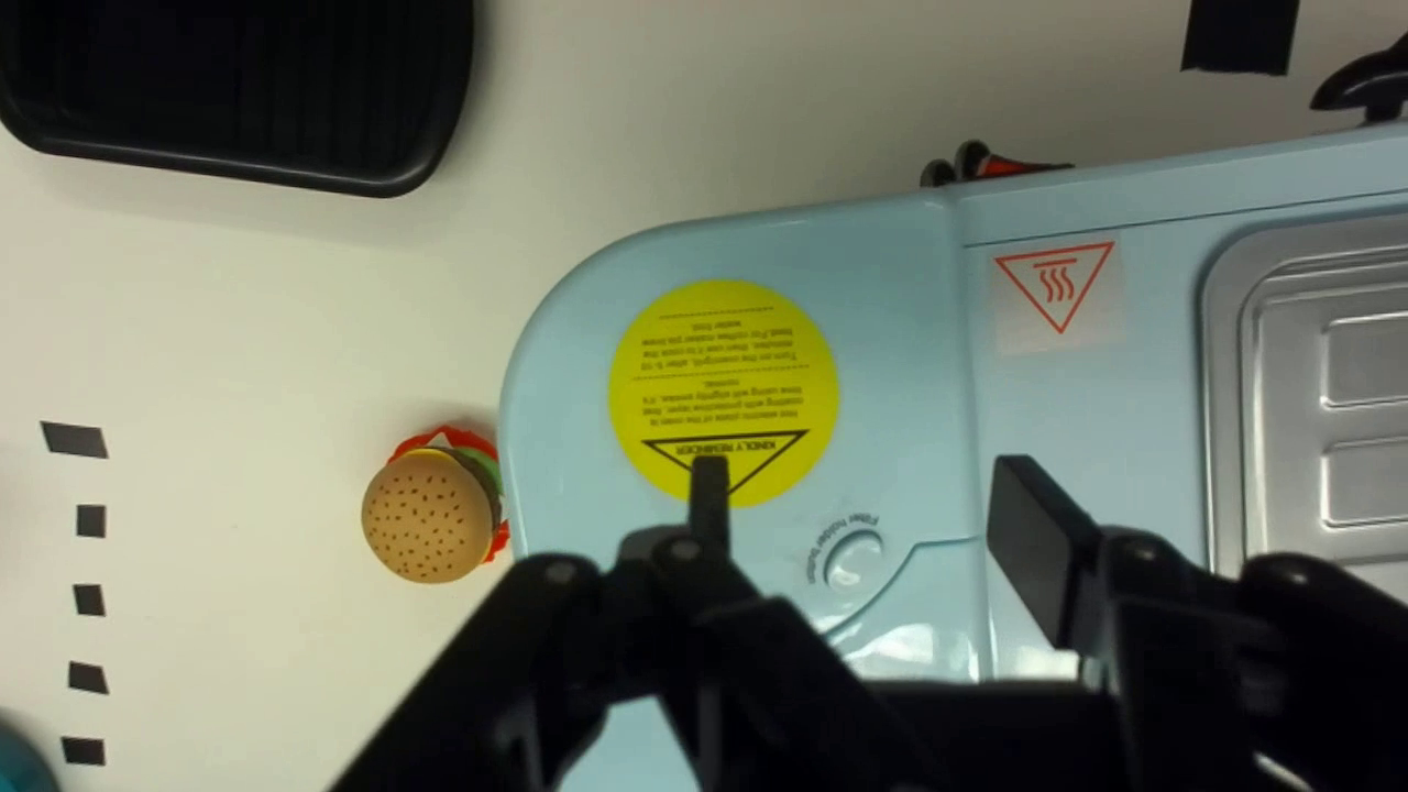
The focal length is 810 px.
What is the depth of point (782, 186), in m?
0.424
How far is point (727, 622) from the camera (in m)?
0.099
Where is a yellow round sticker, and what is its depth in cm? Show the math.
Position in the image: (723, 373)
Edge pixels: (609, 374), (839, 408)
Span in the image = sqrt((839 - 609)^2 + (408 - 374)^2) = 232 px
Real span ≈ 6.5 cm
Depth = focal length * real span / span in the image = 810 * 6.5 / 232 = 22.7 cm
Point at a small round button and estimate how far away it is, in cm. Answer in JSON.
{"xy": [856, 562], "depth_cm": 22.8}
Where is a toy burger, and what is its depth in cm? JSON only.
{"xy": [429, 516], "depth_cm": 40.5}
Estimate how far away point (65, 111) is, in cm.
43.8
